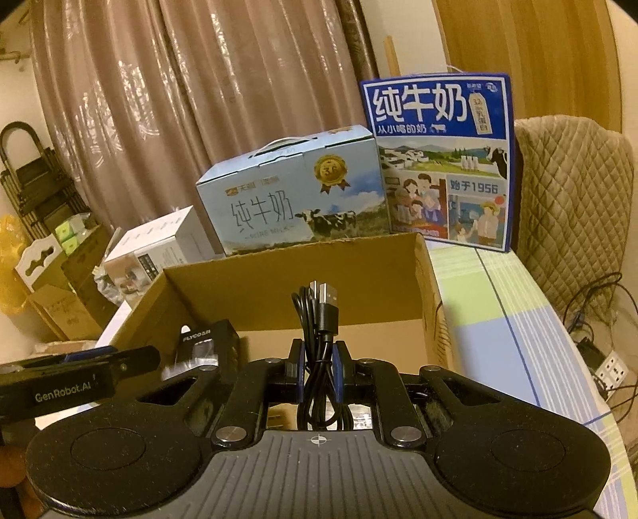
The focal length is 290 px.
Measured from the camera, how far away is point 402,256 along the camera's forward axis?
0.307m

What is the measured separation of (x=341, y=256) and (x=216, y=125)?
120.4 centimetres

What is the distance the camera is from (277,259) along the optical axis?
1.092 ft

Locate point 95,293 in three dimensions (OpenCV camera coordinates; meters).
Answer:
(-0.902, 0.068, 0.962)

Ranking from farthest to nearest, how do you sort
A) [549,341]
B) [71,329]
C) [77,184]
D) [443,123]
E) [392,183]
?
1. [77,184]
2. [71,329]
3. [392,183]
4. [443,123]
5. [549,341]

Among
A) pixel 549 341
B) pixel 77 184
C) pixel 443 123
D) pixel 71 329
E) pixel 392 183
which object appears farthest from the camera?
pixel 77 184

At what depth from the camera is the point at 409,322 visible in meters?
0.364

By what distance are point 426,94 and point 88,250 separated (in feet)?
4.229

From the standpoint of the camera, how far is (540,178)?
425 mm

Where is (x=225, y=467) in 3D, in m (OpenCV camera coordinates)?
(-0.017, 0.036, 0.046)

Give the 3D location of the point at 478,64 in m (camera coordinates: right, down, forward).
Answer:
(0.279, -0.369, 0.366)

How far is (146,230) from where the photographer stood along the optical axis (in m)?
0.520

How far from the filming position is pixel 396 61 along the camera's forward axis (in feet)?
2.100

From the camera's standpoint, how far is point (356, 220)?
453 millimetres

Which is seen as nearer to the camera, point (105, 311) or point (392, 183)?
point (392, 183)

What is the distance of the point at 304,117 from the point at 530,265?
1072 millimetres

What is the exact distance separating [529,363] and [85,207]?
2.173 m

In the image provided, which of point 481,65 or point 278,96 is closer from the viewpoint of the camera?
point 481,65

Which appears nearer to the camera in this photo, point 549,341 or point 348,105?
point 549,341

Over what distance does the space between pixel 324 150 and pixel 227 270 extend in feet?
0.680

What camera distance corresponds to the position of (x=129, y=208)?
1440mm

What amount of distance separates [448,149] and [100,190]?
5.914 feet

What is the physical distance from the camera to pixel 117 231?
1.026 m
